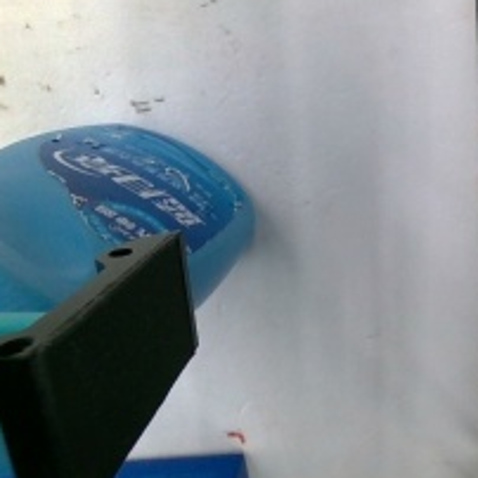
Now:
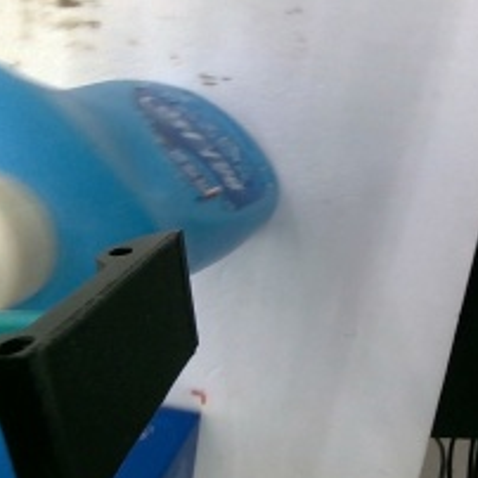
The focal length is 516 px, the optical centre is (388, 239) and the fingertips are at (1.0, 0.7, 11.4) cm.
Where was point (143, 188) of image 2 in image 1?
[53, 268]
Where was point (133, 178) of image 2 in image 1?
[33, 263]
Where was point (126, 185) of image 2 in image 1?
[20, 281]
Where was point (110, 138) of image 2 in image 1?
[0, 220]
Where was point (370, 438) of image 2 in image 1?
[426, 432]
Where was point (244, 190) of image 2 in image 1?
[205, 221]
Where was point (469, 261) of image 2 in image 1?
out of view
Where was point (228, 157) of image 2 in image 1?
[176, 189]
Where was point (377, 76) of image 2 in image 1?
[323, 49]
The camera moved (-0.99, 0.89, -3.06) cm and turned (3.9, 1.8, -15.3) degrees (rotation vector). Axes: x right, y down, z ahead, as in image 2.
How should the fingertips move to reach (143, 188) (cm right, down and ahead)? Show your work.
Match in image 1: (53, 268)
Lens distortion: small
With the camera's turn undone = (53, 268) rotated by (-3.9, -1.8, 15.3) degrees = (29, 210)
Parallax in x = 29 - 143 = -114 px
Pixels from centre = 29 - 388 = -359 px
Depth = (focal length * move right - pixels from centre * move ahead) / parallax = (516 * (-0.99) - (-359) * (-3.06)) / (-114) = (-510.84 - 1098.54) / (-114) = -1609.38 / (-114) = 14.1 cm
Right of the camera = (x - centre x) * depth / focal length = (143 - 388) * 14.1 / 516 = -6.7 cm
Down from the camera = (y - centre y) * depth / focal length = (188 - 239) * 14.1 / 516 = -1.4 cm
From the fingertips = (right, down, depth) - fingertips = (-6.7, -1.4, 14.1) - (1.0, 0.7, 11.4) = (-7.7, -2.1, 2.7) cm
Between the fingers? no
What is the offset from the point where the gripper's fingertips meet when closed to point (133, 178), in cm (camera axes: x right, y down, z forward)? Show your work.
Match in image 1: (33, 263)
Lens distortion: small
With the camera's turn undone = (33, 263) rotated by (-3.9, -1.8, 15.3) degrees = (11, 200)
Parallax in x = 11 - 133 = -122 px
Pixels from centre = 11 - 388 = -377 px
Depth = (focal length * move right - pixels from centre * move ahead) / parallax = (516 * (-0.99) - (-377) * (-3.06)) / (-122) = (-510.84 - 1153.62) / (-122) = -1664.46 / (-122) = 13.6 cm
Right of the camera = (x - centre x) * depth / focal length = (133 - 388) * 13.6 / 516 = -6.7 cm
Down from the camera = (y - centre y) * depth / focal length = (178 - 239) * 13.6 / 516 = -1.6 cm
From the fingertips = (right, down, depth) - fingertips = (-6.7, -1.6, 13.6) - (1.0, 0.7, 11.4) = (-7.7, -2.3, 2.2) cm
Between the fingers? no
